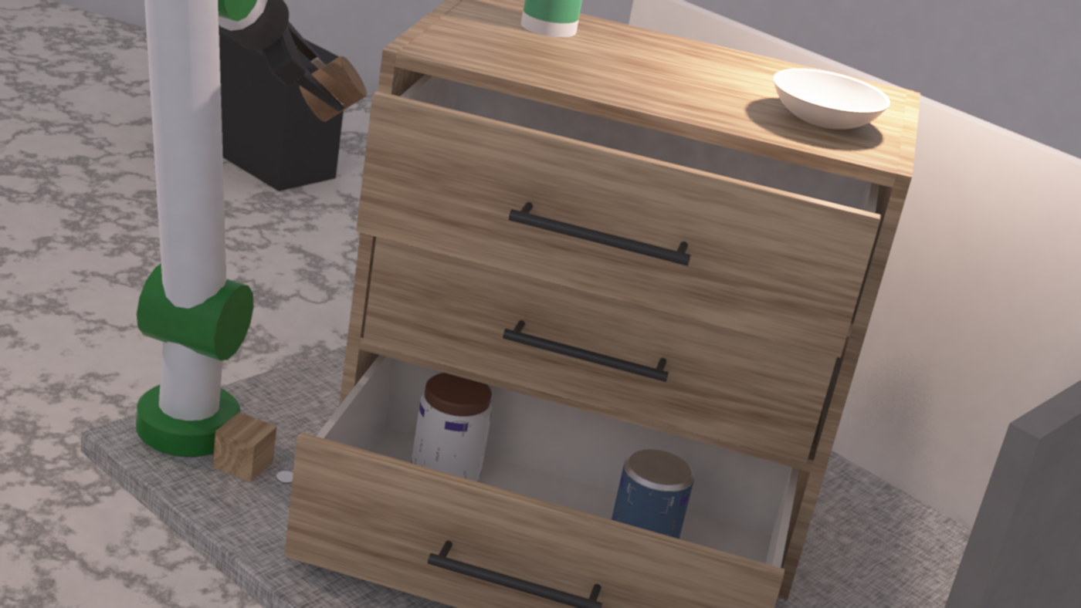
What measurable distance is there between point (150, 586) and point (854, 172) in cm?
173.9

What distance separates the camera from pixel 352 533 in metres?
1.507

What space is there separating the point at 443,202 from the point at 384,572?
370 mm

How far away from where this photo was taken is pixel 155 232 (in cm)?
396.0

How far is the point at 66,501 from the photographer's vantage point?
290.6cm

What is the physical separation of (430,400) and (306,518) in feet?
0.671

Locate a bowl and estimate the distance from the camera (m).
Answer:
[829,96], 1.560 m

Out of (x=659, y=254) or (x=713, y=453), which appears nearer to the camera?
(x=659, y=254)

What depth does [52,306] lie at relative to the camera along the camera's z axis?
3.540 m

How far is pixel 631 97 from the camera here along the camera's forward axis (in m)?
1.491

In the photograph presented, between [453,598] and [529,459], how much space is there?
274 mm

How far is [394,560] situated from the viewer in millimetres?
1508

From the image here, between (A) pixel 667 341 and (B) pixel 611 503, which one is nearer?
(A) pixel 667 341

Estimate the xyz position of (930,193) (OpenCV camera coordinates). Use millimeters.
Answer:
(473, -134, 1875)

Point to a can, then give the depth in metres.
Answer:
[654,492], 1.563 metres

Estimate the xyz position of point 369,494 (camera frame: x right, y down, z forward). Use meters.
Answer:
(-0.164, 0.183, 1.483)

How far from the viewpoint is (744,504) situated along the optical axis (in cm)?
170.4

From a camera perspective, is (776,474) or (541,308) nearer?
(541,308)

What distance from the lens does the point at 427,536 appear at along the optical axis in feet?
4.877
